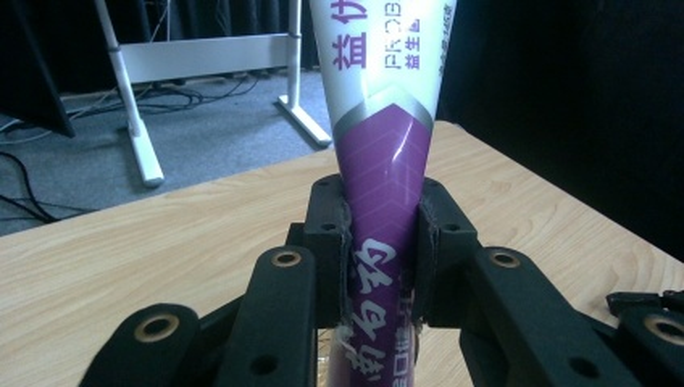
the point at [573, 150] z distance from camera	1222 millimeters
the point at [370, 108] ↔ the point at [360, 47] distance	14 millimeters
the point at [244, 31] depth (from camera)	1866 millimeters
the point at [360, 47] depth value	80 millimeters
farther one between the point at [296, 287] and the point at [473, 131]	The point at [473, 131]
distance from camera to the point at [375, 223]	88 millimeters
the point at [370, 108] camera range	83 millimeters
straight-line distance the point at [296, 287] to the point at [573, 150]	1434 millimeters
